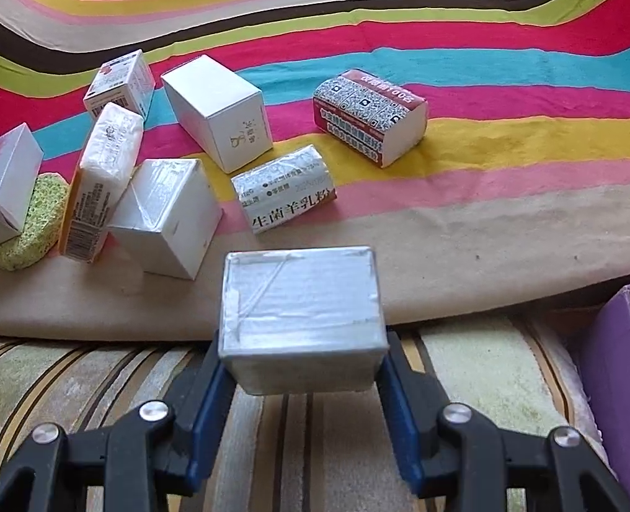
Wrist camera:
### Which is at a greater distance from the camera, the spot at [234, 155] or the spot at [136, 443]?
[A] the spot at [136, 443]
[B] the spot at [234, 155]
[B]

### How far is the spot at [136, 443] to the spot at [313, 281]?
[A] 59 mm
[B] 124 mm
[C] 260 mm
[A]

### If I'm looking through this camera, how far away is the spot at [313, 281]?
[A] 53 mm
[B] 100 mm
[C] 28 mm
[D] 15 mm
[B]

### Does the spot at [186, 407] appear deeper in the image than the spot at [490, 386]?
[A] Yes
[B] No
[B]

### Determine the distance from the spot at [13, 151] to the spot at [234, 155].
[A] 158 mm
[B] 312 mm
[A]

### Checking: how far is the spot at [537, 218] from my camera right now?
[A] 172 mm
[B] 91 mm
[A]

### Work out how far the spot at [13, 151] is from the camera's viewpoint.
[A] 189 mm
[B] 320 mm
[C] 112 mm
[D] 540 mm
[A]

